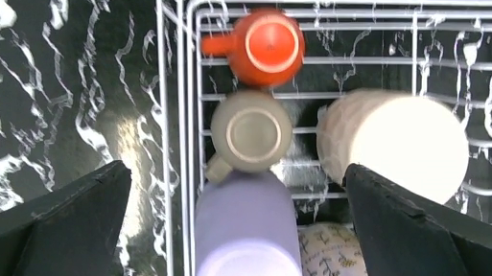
**Up or down in the image: which way must the orange cup move to reach the cream mug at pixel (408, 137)?**
Down

**The cream mug right or left of gripper?**
Right

**Where is the cream mug relative to the orange cup in the image, left or right?**
Right

